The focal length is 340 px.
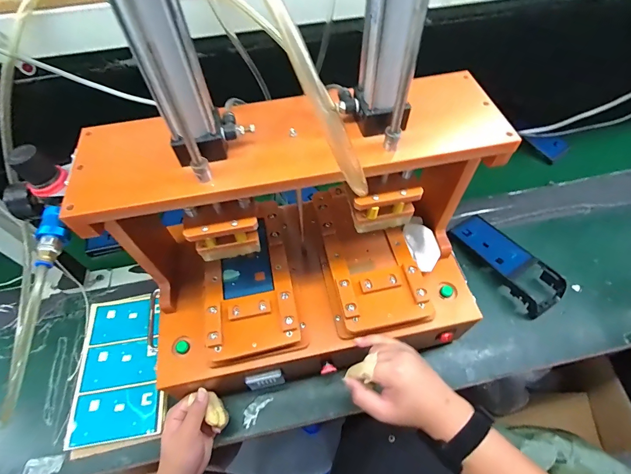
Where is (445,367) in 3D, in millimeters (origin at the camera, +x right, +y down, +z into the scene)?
(215, 216, 564)

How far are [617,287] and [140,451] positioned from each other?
2.838 ft

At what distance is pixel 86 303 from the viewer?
63.1cm

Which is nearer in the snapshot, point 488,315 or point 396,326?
point 396,326

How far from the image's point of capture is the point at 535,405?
3.425ft

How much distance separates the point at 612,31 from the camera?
4.337 feet

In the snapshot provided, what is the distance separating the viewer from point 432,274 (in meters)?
0.51

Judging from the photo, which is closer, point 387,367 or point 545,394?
point 387,367

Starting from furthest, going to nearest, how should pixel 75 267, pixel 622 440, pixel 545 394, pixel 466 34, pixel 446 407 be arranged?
pixel 466 34, pixel 545 394, pixel 622 440, pixel 75 267, pixel 446 407

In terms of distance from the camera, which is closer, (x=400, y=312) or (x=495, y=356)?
(x=400, y=312)

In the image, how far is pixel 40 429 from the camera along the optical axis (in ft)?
1.73

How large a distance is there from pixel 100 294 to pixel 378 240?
0.53 metres

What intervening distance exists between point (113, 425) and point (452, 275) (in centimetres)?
56.2

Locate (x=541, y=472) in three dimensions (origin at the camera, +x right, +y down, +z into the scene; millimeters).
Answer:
(227, 236, 341)

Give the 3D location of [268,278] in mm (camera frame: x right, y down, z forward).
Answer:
(-67, 60, 488)

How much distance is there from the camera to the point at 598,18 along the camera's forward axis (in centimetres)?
132.1

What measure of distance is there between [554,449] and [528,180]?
28.99 inches

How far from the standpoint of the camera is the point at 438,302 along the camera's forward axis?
500mm

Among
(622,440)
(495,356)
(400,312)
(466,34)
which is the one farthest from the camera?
(466,34)

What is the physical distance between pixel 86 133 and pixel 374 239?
1.256 feet

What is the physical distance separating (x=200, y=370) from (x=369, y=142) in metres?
0.36

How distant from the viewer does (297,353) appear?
0.46 metres

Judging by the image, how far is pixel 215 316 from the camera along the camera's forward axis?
0.45m
